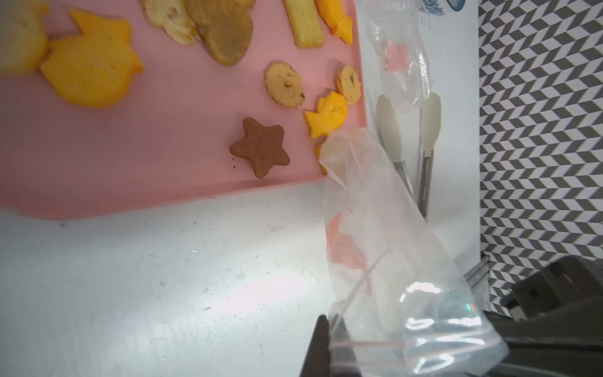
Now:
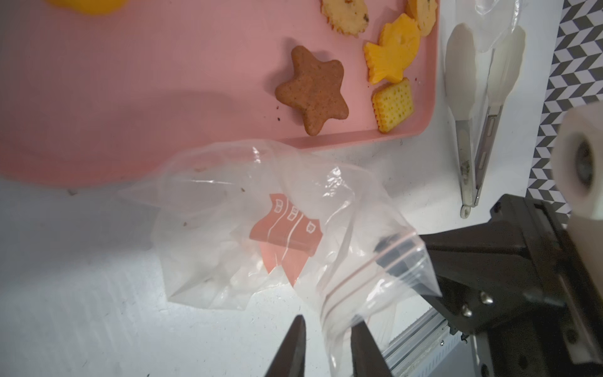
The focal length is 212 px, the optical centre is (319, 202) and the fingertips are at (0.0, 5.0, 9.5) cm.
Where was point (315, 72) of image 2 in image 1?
[260, 133]
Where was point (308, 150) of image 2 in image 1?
[257, 189]
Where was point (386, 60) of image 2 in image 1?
[321, 122]
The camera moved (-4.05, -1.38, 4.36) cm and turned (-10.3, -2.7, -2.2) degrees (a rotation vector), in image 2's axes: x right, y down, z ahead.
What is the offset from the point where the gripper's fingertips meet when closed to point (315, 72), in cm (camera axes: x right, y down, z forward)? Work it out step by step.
In image 1: (260, 133)
Lens distortion: small
With the camera's turn undone = (260, 133) rotated by (10.3, 2.7, 2.2) degrees = (270, 87)
Disparity in x = 270 − 315 = -45 px
Pixels from centre = 270 − 319 = -49 px
Depth = (focal length × move right − pixels from centre × move ahead) / disparity = (212 × (-4.05) − (-49) × 4.36) / (-45) = (-858.6 − (-213.64)) / (-45) = -644.96 / (-45) = 14.3 cm
Right of the camera ≈ -0.3 cm
Down from the camera ≈ -8.3 cm
From the fingertips = (right, down, depth) − fingertips = (-0.3, -8.3, 14.3) − (0.0, 5.0, 9.5) = (-0.3, -13.3, 4.8) cm
Would the fingertips close on that exact spot? no
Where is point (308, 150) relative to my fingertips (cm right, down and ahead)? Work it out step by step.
In image 1: (257, 189)
Lens distortion: small
With the camera's turn undone = (257, 189) rotated by (10.3, 2.7, 2.2) degrees = (267, 148)
Disparity in x = 267 − 308 = -41 px
Pixels from centre = 267 − 319 = -52 px
Depth = (focal length × move right − pixels from centre × move ahead) / disparity = (212 × (-4.05) − (-52) × 4.36) / (-41) = (-858.6 − (-226.72)) / (-41) = -631.88 / (-41) = 15.4 cm
Right of the camera ≈ -0.8 cm
Down from the camera ≈ -3.5 cm
From the fingertips = (right, down, depth) − fingertips = (-0.8, -3.5, 15.4) − (0.0, 5.0, 9.5) = (-0.8, -8.5, 5.9) cm
Would the fingertips close on that exact spot? no
